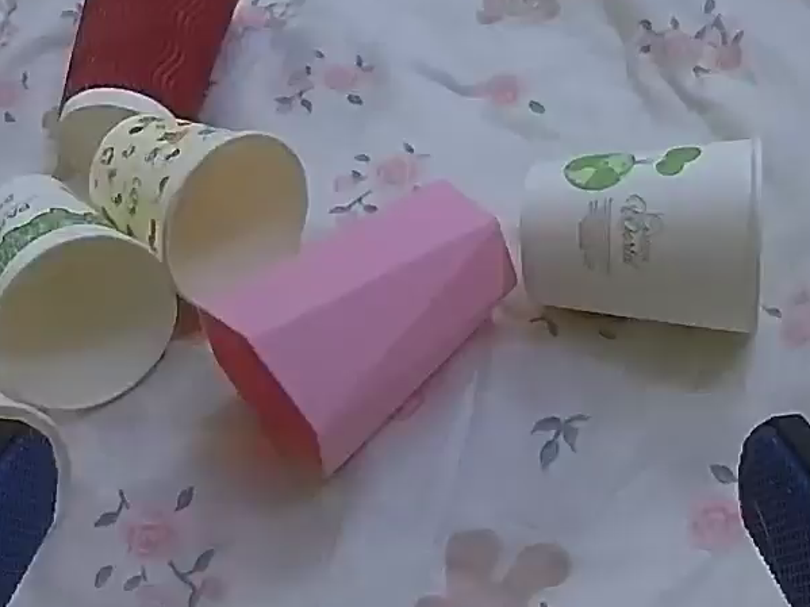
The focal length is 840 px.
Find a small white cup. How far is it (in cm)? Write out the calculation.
Location: (651, 237)
Edge pixels: (639, 153), (639, 317)
Span in pixels = 317 − 153 = 164 px
Physical span ≈ 5.5 cm
Depth = focal length × physical span / span in pixels = 840 × 5.5 / 164 = 28.2 cm
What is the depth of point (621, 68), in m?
0.391
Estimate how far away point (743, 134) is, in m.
0.341
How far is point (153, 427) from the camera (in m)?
0.297
